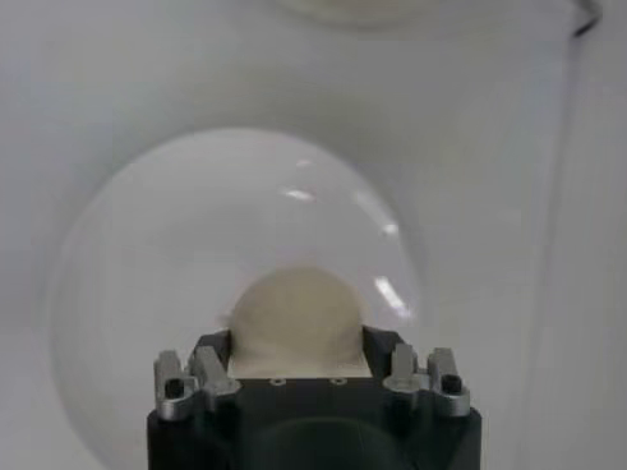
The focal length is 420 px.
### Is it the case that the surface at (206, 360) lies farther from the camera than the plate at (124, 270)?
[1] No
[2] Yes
[1]

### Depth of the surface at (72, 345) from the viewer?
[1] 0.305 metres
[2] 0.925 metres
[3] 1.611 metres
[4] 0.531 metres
[1]

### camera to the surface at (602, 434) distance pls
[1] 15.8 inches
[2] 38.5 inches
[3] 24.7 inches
[1]

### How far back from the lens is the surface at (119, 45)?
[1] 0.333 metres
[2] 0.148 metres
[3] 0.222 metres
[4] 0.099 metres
[1]

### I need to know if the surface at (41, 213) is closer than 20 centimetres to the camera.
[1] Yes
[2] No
[2]

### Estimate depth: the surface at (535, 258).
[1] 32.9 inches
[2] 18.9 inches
[2]

